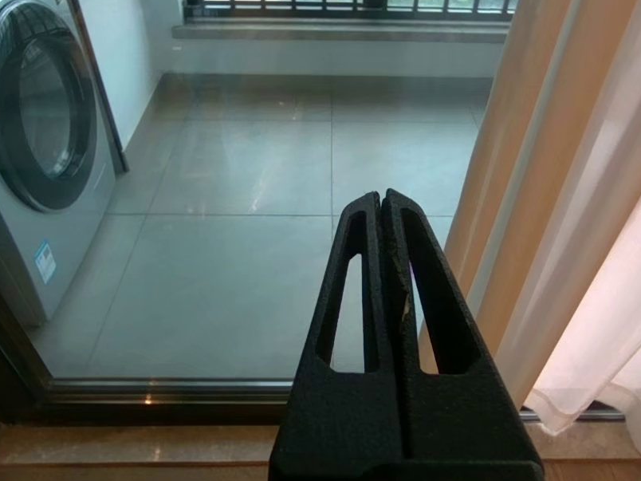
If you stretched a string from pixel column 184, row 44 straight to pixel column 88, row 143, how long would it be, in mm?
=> I'd say 765 millimetres.
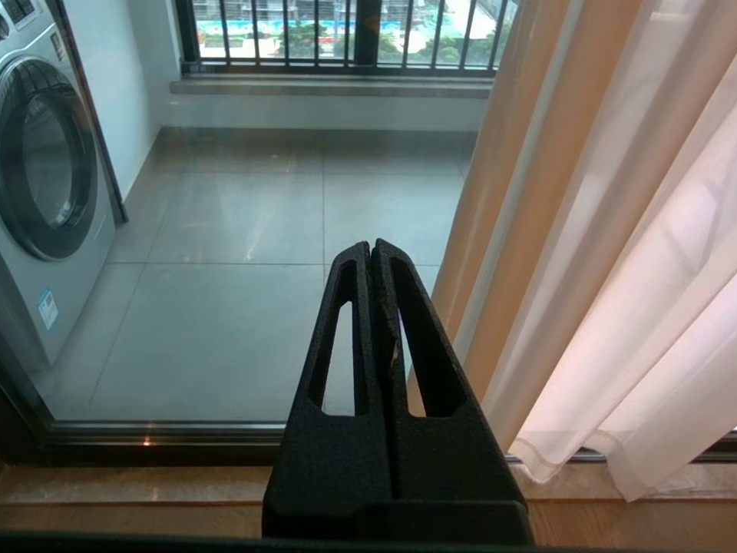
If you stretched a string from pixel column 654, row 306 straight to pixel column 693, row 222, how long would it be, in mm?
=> I'd say 148 millimetres.
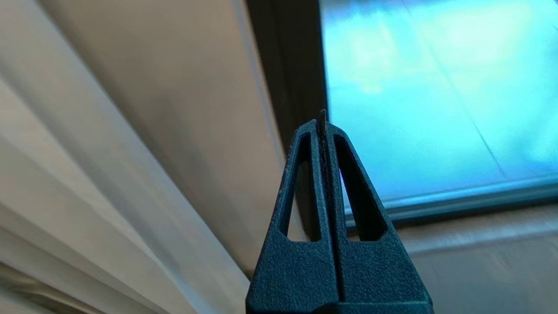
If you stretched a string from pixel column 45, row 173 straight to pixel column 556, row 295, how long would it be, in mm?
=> I'd say 1178 millimetres.
